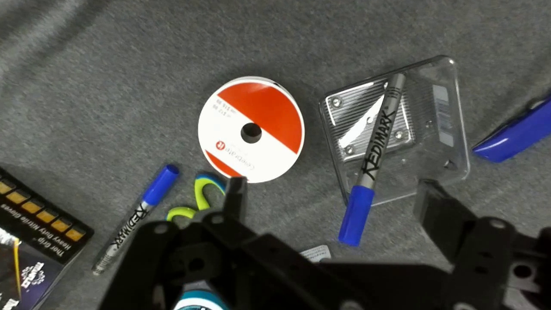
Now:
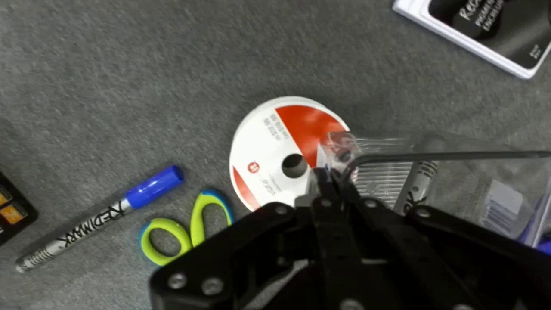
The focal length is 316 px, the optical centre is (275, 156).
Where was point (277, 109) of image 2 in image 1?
[218, 94]
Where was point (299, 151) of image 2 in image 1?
[250, 120]
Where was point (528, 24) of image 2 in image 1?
out of view
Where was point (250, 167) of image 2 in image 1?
[218, 146]
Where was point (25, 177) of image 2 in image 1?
[76, 207]
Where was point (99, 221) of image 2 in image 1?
[132, 222]
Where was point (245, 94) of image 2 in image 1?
[198, 91]
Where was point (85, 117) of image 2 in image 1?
[97, 150]
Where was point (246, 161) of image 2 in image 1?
[213, 142]
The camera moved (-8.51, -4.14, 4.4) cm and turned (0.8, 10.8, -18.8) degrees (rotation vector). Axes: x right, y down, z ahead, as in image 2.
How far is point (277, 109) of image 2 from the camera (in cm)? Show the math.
Same point in image 1: (218, 94)
Lens distortion: small
With the camera's turn undone = (218, 94) rotated by (-0.8, -10.8, 18.8) degrees = (179, 70)
Parallax in x = 179 - 277 = -98 px
Pixels from centre = 179 - 275 = -96 px
Depth = (focal length · move right - pixels from centre · move ahead) / parallax = (316 · (-8.51) - (-96) · 4.4) / (-98) = (-2689.16 - (-422.4)) / (-98) = -2266.76 / (-98) = 23.1 cm
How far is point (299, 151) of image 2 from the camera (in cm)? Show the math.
Same point in image 1: (250, 120)
Lens distortion: small
With the camera's turn undone = (250, 120) rotated by (-0.8, -10.8, 18.8) degrees = (202, 107)
Parallax in x = 202 - 299 = -97 px
Pixels from centre = 202 - 275 = -73 px
Depth = (focal length · move right - pixels from centre · move ahead) / parallax = (316 · (-8.51) - (-73) · 4.4) / (-97) = (-2689.16 - (-321.2)) / (-97) = -2367.96 / (-97) = 24.4 cm
